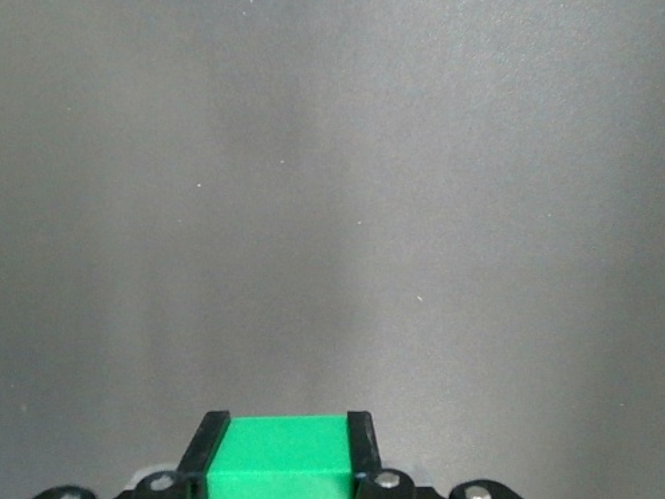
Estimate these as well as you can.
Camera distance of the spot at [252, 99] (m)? 0.270 m
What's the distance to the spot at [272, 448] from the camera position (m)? 0.129 m
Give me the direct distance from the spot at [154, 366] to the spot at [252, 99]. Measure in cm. 16.5 cm
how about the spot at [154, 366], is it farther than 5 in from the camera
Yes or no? yes
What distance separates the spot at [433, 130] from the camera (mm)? 270 mm
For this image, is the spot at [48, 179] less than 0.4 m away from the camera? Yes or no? yes
